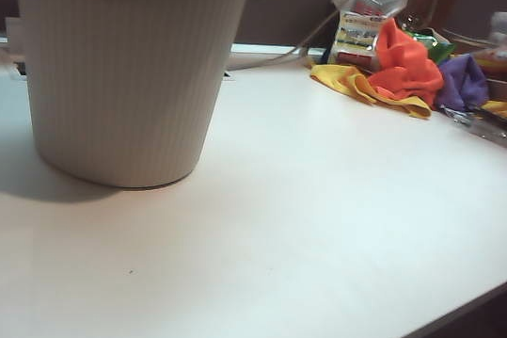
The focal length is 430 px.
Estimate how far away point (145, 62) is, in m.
0.360
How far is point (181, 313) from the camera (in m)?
0.326
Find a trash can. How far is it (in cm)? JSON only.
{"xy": [127, 50], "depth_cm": 35.1}
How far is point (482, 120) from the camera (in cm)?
86.3
